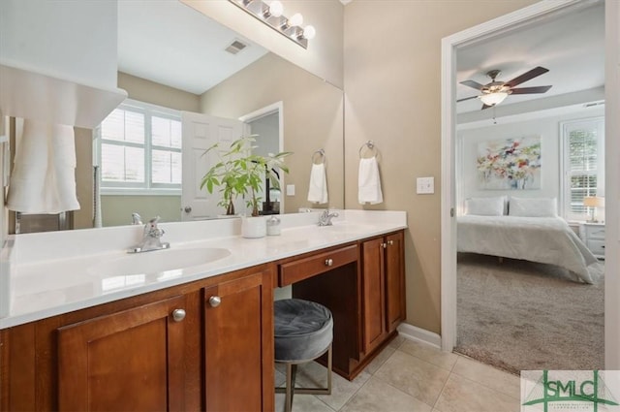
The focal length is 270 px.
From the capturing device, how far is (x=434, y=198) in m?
1.79

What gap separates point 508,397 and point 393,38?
2296mm

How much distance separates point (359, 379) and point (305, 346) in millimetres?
543

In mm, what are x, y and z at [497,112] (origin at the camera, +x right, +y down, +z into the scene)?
(3428, -1701, 4902)

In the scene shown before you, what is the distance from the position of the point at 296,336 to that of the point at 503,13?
207 centimetres

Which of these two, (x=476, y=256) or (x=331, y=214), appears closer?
(x=331, y=214)

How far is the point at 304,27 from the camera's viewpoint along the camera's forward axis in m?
1.92

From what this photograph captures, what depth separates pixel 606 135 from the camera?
125 centimetres

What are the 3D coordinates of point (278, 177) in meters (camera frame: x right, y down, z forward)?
(-0.22, -0.19, 1.83)

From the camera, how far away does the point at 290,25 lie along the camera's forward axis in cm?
178

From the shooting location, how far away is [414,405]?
4.20ft

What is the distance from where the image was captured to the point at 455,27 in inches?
66.8

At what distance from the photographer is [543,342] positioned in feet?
5.88

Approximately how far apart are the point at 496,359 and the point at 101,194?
2.26 m

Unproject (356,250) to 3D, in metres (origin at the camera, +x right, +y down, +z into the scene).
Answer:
(0.26, 0.24, 1.46)

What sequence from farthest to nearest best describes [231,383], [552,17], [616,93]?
[552,17] > [616,93] > [231,383]

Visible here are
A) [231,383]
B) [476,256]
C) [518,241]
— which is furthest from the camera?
[476,256]

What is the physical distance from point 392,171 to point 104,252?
5.79ft

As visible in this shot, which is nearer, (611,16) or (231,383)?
(231,383)

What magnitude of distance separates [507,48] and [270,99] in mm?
2768

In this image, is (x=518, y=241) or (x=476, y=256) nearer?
(x=518, y=241)

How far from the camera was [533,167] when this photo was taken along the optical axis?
15.9 ft

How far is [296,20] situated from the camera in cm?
176
